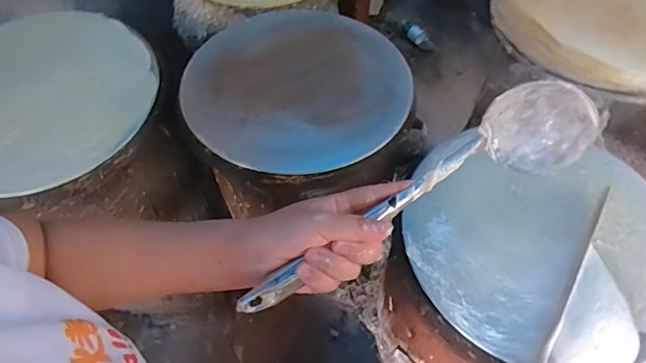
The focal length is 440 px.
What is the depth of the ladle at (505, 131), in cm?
37.9
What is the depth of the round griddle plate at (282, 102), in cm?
73.8
